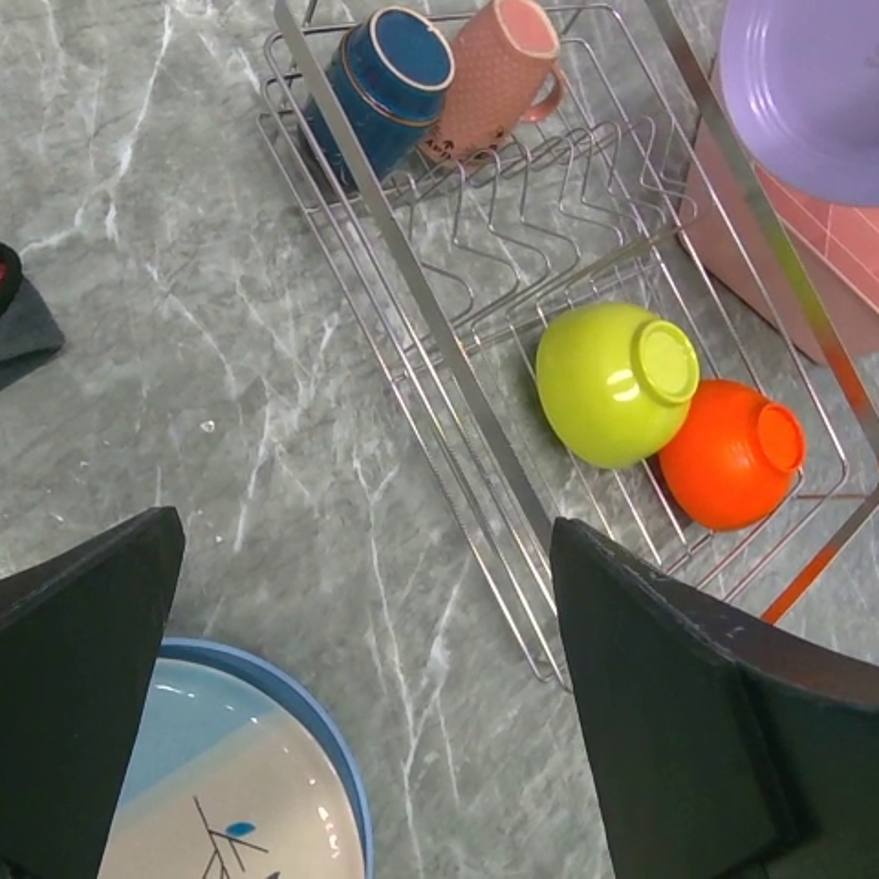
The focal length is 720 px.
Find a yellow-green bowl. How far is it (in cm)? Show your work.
Pixel: (618, 367)
Edge pixels: (539, 347), (683, 419)
Span in pixels = √((683 − 539)² + (419 − 347)²) = 161 px
Real span ≈ 9.9 cm
Depth = focal length × real span ÷ span in pixels = 720 × 9.9 ÷ 161 = 44.3 cm
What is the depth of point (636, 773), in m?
0.097
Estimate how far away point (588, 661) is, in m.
0.120
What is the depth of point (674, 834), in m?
0.085
